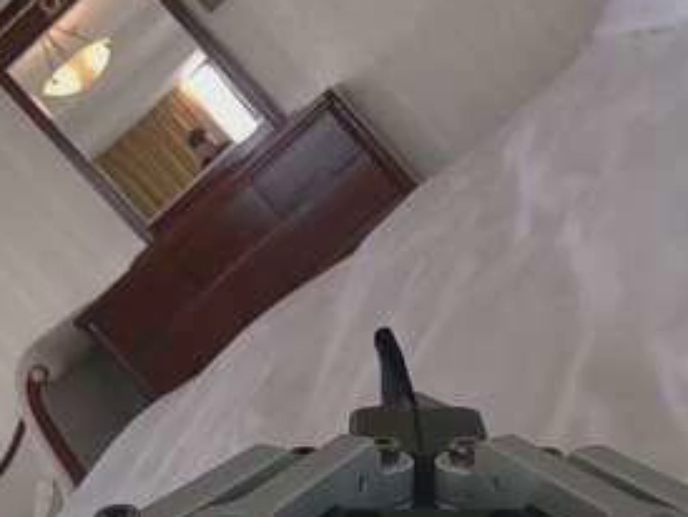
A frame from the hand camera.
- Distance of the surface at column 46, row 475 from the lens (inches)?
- 133.1 inches
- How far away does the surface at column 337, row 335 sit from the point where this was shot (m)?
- 1.109 meters
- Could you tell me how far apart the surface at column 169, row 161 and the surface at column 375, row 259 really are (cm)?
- 248.9 centimeters
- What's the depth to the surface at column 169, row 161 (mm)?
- 3669 millimeters
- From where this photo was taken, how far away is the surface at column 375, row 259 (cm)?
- 130.5 centimeters
